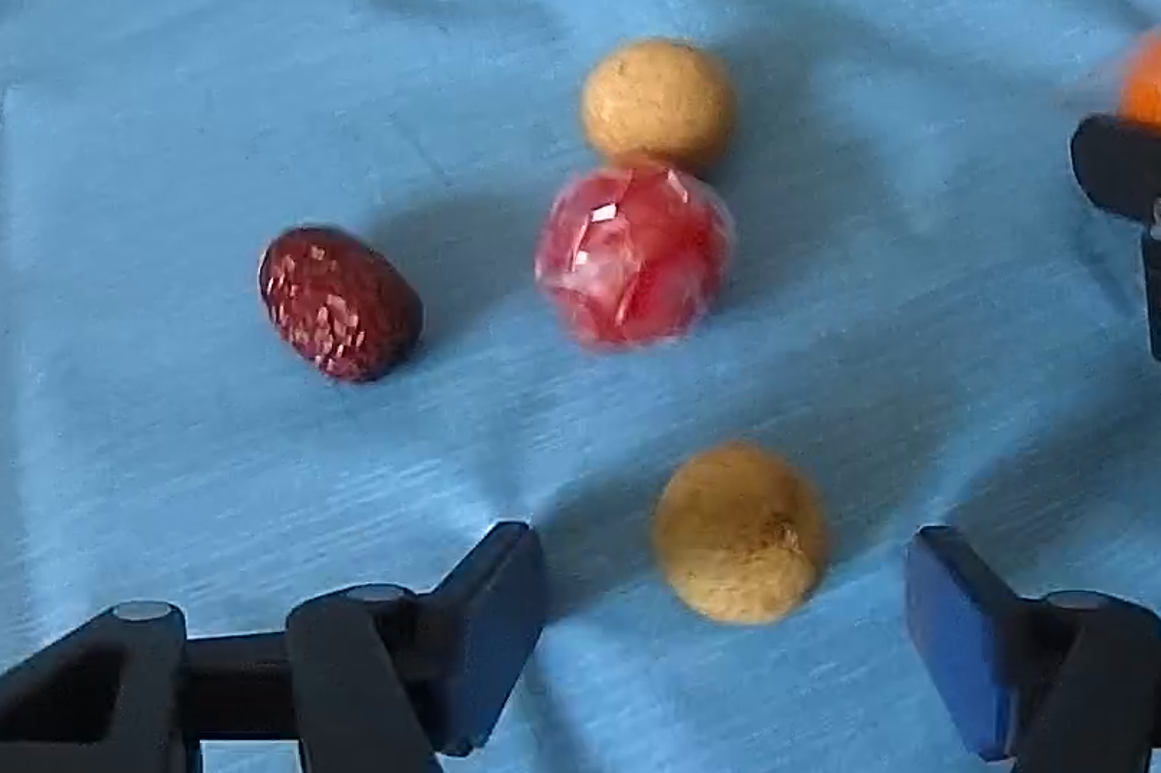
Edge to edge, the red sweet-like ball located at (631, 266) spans 31 millimetres.
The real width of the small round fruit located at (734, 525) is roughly 27 millimetres.
